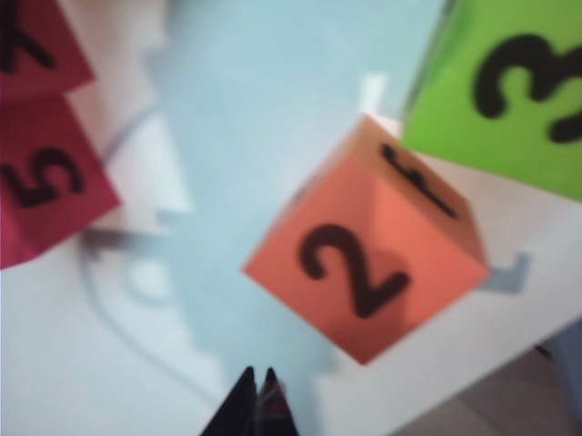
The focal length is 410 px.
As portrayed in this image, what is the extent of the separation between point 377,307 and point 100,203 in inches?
4.75

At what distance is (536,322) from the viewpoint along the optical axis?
0.17m

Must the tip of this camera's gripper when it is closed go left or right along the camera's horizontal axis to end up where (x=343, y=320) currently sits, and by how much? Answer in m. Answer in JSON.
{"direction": "right", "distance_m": 0.023}

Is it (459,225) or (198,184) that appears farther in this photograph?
(198,184)

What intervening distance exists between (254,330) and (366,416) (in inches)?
2.83

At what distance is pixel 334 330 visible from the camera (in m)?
0.13

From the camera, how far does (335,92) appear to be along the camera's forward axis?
0.14 metres

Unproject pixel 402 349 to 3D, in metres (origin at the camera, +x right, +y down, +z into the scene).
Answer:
(0.046, 0.058, 0.185)

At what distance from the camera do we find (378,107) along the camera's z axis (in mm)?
143

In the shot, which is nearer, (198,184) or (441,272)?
(441,272)

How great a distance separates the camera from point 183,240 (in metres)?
0.19

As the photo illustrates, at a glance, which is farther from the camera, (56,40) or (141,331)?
(141,331)

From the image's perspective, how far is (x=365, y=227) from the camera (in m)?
0.11

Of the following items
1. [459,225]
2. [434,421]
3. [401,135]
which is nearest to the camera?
[401,135]

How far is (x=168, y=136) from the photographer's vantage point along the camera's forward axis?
16.6cm

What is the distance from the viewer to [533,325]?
16.5 centimetres

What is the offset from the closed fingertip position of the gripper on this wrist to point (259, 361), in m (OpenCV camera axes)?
(-0.010, 0.034, 0.113)

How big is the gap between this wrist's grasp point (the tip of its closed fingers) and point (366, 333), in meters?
0.04

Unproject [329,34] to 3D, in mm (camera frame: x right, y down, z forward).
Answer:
(10, -61, 137)

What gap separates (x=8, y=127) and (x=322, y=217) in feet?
0.37

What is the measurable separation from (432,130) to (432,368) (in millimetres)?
129

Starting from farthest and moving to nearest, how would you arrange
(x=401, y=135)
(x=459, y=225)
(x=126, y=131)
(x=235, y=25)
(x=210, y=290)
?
(x=210, y=290) > (x=126, y=131) > (x=235, y=25) > (x=459, y=225) > (x=401, y=135)

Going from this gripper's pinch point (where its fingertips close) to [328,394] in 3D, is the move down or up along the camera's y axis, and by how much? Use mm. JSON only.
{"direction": "down", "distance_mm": 50}

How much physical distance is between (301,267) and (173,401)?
6.47 inches

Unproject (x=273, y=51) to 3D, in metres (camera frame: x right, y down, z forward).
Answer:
(-0.009, -0.058, 0.143)

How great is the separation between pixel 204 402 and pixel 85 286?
9.0 centimetres

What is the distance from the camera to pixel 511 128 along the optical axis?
92 mm
